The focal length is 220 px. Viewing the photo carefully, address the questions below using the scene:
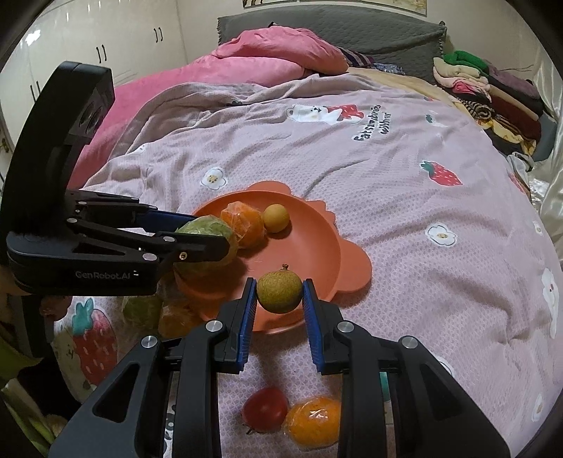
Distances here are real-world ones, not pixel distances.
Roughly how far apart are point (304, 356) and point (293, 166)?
21.0cm

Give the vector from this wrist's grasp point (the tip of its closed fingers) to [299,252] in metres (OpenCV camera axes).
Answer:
(0.017, -0.019, 0.054)

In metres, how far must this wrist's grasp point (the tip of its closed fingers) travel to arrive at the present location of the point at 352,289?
0.048

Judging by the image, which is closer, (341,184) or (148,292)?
(148,292)

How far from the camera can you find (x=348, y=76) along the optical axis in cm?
50.9

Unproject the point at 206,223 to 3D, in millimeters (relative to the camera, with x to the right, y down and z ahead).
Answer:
(-54, -6, 154)

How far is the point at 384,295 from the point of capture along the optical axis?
14.2 centimetres

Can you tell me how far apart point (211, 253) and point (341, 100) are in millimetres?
503

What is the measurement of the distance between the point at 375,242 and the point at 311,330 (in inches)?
4.81

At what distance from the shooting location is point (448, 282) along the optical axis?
0.135 m

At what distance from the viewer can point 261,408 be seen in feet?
0.322

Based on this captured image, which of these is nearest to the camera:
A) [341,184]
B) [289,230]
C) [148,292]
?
[148,292]

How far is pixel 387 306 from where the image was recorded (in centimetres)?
13.6

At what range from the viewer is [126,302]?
0.453 feet

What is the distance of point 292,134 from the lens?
31.6 centimetres

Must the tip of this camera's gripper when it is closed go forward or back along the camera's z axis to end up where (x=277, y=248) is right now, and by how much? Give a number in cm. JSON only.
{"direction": "forward", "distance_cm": 6.1}

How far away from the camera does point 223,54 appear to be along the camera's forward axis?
677mm

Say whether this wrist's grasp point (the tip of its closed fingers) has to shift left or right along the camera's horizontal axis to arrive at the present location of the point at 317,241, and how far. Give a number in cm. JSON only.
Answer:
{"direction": "right", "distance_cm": 3.1}

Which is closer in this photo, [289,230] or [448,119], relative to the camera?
[289,230]

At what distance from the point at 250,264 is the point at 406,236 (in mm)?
143

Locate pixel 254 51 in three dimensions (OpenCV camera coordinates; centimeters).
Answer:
(-9.5, -70.1, 62.0)

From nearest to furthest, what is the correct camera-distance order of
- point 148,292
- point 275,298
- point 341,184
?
point 148,292 < point 275,298 < point 341,184

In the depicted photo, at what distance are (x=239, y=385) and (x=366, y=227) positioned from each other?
16.9 centimetres

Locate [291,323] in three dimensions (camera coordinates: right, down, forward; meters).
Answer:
(0.007, 0.055, 0.123)

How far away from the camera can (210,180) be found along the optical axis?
0.809 feet

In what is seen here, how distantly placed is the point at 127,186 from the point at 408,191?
39.5 centimetres

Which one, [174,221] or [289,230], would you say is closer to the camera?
[174,221]
